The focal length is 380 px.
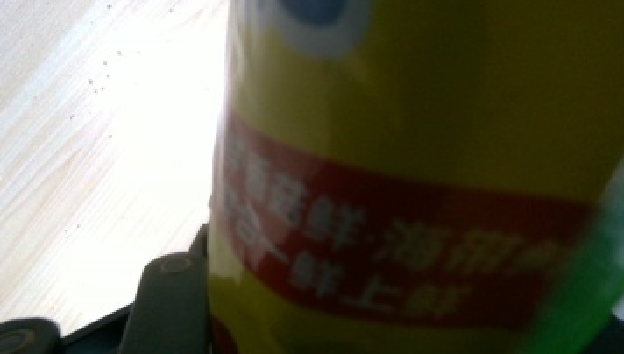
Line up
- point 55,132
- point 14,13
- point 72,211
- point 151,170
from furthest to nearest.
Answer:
point 151,170 → point 72,211 → point 55,132 → point 14,13

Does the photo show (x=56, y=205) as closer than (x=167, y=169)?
Yes

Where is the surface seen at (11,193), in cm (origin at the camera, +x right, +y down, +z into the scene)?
(-20.2, 1.1, 24.8)

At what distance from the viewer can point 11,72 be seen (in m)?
0.20

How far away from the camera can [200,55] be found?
327mm

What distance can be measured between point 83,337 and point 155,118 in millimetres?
290

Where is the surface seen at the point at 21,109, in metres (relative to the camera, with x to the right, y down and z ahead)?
(-0.171, -0.040, 0.217)

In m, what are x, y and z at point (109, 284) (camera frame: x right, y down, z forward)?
(-0.200, 0.106, 0.369)

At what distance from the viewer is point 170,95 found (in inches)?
12.95

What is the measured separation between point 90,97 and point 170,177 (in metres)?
0.16

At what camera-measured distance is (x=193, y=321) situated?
64mm

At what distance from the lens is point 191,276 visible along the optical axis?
0.249 ft

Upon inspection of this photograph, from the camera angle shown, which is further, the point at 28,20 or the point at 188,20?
the point at 188,20

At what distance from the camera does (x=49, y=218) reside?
0.938 feet

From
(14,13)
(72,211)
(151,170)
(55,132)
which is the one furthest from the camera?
(151,170)

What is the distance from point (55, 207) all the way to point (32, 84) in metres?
0.11

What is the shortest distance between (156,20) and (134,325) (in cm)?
25.3

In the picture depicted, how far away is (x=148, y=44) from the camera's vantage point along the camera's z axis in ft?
0.88

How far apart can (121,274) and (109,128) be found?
0.546ft

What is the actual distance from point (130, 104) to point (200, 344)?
27.8 centimetres

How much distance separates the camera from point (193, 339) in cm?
6.1

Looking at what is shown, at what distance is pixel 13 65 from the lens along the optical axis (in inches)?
7.74

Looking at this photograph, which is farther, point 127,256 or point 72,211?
point 127,256
